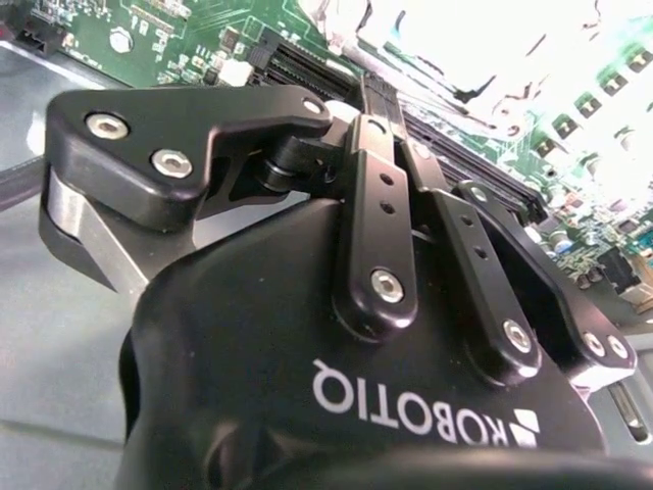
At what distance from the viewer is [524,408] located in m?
0.07

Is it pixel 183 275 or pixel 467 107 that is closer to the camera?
pixel 183 275

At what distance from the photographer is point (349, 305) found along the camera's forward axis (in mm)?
61

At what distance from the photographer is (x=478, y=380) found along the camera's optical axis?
2.59 inches

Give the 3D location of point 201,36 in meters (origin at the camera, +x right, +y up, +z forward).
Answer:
(-0.044, 0.073, 0.142)

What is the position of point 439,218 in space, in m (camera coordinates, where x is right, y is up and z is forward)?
(0.025, 0.006, 0.091)

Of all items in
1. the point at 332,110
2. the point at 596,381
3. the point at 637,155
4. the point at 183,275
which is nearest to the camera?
the point at 183,275

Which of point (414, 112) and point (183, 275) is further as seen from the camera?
point (414, 112)

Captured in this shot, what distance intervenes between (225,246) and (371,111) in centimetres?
7.5

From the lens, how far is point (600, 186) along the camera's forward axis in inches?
7.20

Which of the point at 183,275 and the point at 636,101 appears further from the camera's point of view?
the point at 636,101

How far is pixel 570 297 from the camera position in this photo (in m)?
0.09

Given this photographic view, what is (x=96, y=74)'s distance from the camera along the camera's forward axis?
15.1 centimetres

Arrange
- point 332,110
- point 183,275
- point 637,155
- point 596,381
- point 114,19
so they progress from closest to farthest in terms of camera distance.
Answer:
point 183,275 → point 596,381 → point 332,110 → point 114,19 → point 637,155

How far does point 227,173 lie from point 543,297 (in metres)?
0.08

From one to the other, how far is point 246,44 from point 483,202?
9.9cm

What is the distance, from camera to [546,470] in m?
0.05

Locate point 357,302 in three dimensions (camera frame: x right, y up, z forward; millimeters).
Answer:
(5, -9, 60)

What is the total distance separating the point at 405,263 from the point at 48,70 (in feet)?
0.48

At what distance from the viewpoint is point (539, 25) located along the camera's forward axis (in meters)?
0.13

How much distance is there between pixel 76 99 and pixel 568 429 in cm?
10.1

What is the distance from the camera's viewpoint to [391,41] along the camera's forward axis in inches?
5.40
